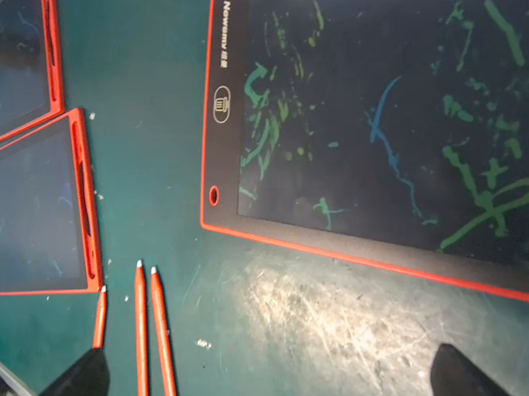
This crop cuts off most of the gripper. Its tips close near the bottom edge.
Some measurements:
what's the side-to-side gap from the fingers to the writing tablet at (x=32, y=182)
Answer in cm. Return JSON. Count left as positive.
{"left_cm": 22.7}
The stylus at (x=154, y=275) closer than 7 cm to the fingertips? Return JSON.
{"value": false}
